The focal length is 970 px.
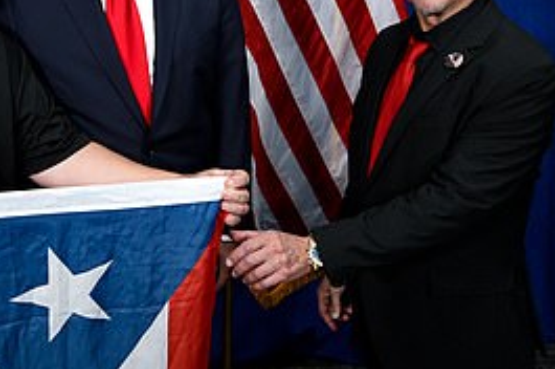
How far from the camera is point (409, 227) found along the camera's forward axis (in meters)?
2.06

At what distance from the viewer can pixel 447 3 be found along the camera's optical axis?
2071 millimetres

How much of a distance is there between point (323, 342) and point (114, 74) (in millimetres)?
1706

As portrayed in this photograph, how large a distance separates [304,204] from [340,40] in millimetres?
540

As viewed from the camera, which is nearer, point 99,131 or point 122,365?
point 122,365

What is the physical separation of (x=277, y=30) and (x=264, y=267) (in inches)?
42.6

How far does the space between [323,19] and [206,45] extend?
728 mm

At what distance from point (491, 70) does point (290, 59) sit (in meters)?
1.09

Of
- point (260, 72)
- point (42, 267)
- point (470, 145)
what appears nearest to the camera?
point (42, 267)

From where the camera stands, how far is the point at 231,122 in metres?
2.49

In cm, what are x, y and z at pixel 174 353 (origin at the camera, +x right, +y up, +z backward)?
(-19, -32, -184)

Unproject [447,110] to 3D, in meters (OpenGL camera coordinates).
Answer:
(0.35, 0.16, -2.07)

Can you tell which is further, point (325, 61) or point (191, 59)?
point (325, 61)

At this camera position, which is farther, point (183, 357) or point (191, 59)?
point (191, 59)

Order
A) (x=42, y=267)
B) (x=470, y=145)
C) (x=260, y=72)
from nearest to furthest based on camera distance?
(x=42, y=267), (x=470, y=145), (x=260, y=72)

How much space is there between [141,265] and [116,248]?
60 millimetres

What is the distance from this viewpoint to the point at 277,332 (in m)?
3.58

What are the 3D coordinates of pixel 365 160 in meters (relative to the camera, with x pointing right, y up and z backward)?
(0.20, 0.06, -2.32)

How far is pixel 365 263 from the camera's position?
2123 millimetres

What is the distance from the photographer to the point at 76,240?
1.72 m

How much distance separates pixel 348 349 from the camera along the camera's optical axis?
364 centimetres

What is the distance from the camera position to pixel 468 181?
2.04m

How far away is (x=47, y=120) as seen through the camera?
1980 mm
